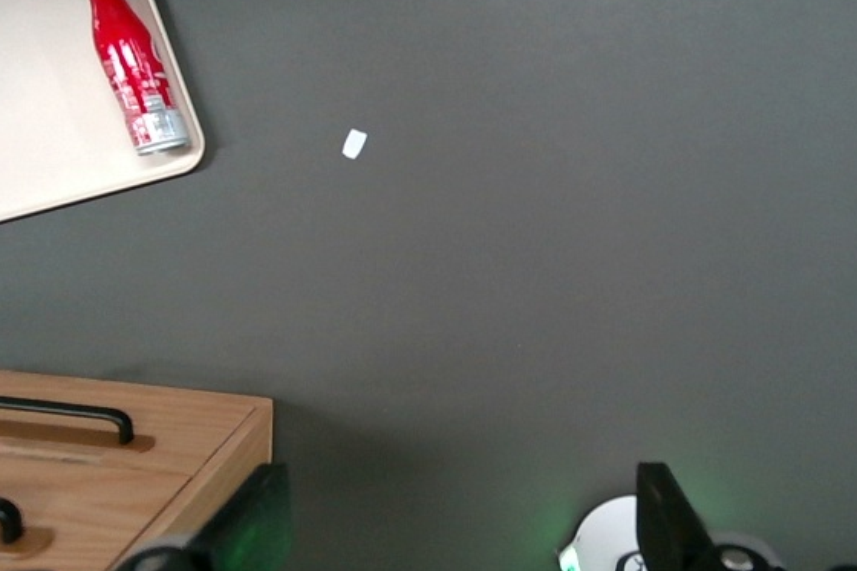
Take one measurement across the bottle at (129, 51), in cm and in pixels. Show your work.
Real size ≈ 5.3 cm
Edge pixels: (102, 62), (154, 42)
Size in pixels = √((154 - 102)² + (62 - 42)²) = 56 px
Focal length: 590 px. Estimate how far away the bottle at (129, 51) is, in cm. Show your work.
Depth = focal length · real size / size in pixels = 590 · 5.3 / 56 = 55.8 cm
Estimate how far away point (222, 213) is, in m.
0.65
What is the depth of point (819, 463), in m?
0.73
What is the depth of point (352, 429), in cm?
70.4
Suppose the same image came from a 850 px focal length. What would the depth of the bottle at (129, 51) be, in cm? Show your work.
Depth = focal length · real size / size in pixels = 850 · 5.3 / 56 = 80.4 cm
